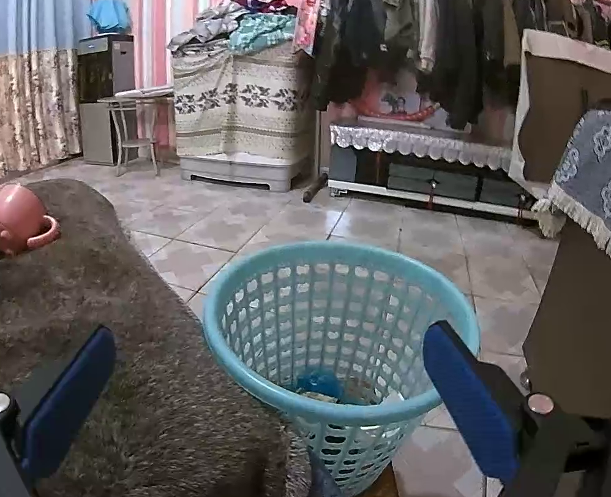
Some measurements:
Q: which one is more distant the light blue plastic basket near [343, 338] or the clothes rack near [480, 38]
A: The clothes rack
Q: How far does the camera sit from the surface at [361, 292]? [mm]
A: ~459 mm
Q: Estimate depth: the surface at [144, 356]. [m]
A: ~0.260 m
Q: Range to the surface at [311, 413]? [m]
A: ~0.229 m
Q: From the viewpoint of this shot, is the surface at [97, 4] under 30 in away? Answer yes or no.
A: No
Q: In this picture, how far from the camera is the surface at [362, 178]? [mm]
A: ~2054 mm
